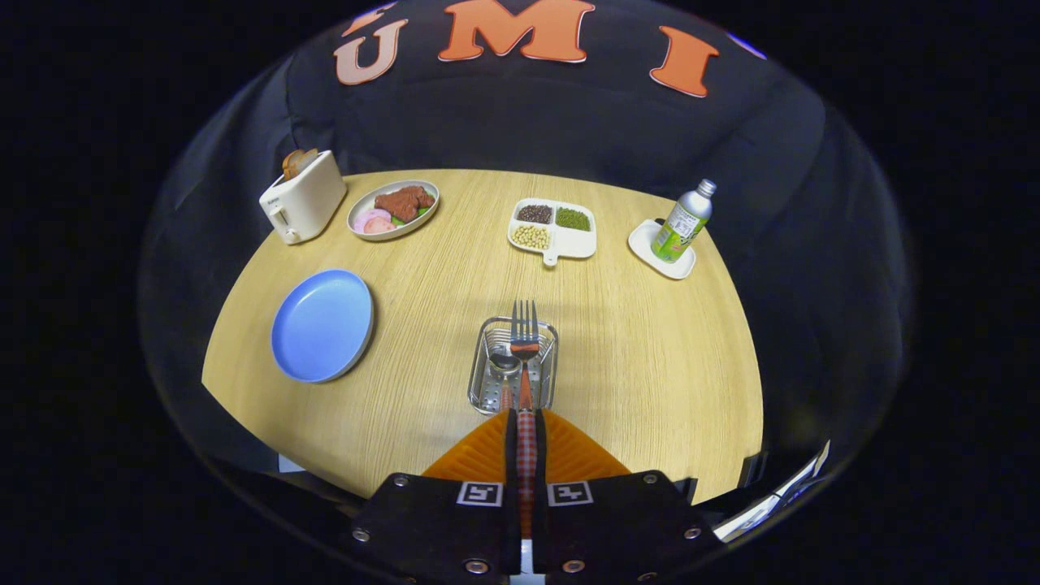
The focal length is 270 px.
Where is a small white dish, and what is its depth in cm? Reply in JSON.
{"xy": [677, 270], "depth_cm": 41.1}
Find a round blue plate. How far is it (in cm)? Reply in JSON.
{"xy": [322, 319], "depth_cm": 31.8}
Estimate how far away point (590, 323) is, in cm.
35.4
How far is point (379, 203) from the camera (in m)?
0.45
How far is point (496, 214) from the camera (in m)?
0.47
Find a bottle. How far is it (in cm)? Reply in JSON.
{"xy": [691, 214], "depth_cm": 32.5}
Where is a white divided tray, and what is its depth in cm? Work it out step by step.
Location: (572, 242)
Edge pixels: (508, 227), (596, 238)
Span in the image = √((596 − 508)² + (238 − 227)²) = 89 px
Actual span ≈ 15.0 cm
Depth = focal length × actual span / span in the image = 270 × 15.0 / 89 = 45.5 cm
